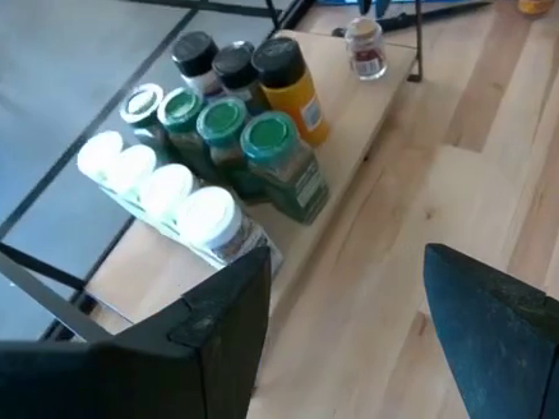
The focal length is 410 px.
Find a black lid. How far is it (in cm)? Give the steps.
Location: (193, 50)
Opposite edges: (178, 65), (214, 41)
Apparent span = √((214 − 178)² + (65 − 41)²) = 43 px
True span ≈ 4.1 cm
Depth = focal length × true span ÷ apparent span = 410 × 4.1 ÷ 43 = 39.1 cm
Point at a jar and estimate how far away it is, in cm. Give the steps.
Location: (281, 156)
Opposite edges: (264, 182), (313, 152)
Apparent span = √((313 − 264)² + (182 − 152)²) = 57 px
True span ≈ 4.7 cm
Depth = focal length × true span ÷ apparent span = 410 × 4.7 ÷ 57 = 33.8 cm
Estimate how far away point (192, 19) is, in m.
2.26
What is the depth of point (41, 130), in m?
2.09
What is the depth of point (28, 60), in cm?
251.7
